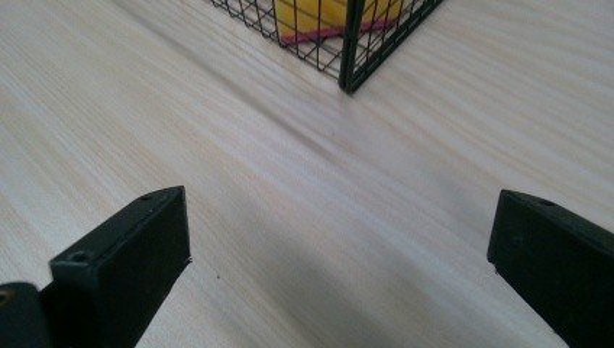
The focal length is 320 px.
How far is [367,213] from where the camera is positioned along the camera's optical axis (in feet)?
0.46

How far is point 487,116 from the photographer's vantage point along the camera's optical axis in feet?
0.52

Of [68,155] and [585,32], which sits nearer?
[68,155]

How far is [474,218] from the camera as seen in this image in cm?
13.8

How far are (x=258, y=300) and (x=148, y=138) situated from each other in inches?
3.75

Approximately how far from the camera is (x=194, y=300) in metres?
0.13

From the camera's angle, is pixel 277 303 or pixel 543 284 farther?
pixel 277 303

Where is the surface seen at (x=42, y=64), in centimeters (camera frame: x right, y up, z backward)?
(-14.7, 6.1, -17.5)

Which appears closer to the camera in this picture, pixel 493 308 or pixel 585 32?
pixel 493 308

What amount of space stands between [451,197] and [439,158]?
0.02m

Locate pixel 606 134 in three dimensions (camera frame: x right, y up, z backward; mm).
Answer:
(146, 19, -153)

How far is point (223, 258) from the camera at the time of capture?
0.437 ft

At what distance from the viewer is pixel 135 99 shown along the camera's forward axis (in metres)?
0.17

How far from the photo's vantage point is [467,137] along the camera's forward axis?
6.03 inches

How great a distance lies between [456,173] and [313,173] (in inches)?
2.63

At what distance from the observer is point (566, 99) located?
16.1 centimetres

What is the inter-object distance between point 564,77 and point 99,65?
25.3cm
